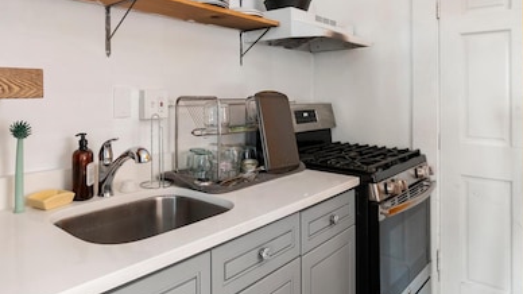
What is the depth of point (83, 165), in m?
1.40
